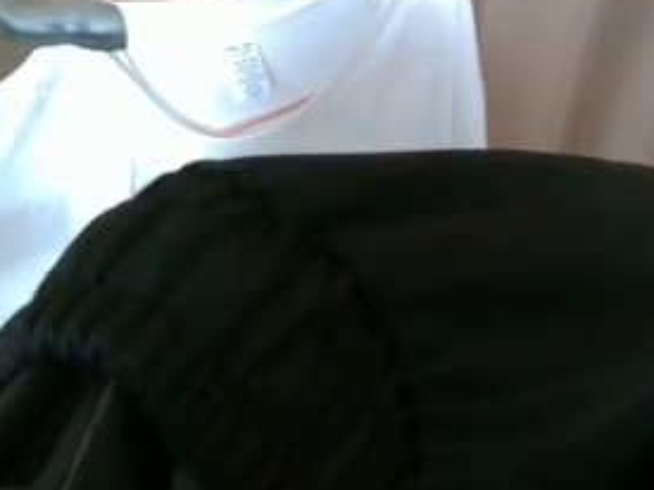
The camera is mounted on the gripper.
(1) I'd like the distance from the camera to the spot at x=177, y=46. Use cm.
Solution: Roughly 48 centimeters.
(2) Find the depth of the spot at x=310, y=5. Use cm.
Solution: Around 52 centimeters.
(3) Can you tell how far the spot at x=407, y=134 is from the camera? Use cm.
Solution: Around 62 centimeters.
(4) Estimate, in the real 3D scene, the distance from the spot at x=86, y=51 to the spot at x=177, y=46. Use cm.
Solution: Just about 5 centimeters.
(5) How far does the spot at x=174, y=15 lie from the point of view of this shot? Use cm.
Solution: Somewhere near 47 centimeters.
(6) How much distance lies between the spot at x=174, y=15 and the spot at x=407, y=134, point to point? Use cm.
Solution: About 22 centimeters apart.
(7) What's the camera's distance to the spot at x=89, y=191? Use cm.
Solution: The spot at x=89, y=191 sits about 49 centimeters away.
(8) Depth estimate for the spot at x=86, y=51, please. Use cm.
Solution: 45 centimeters.
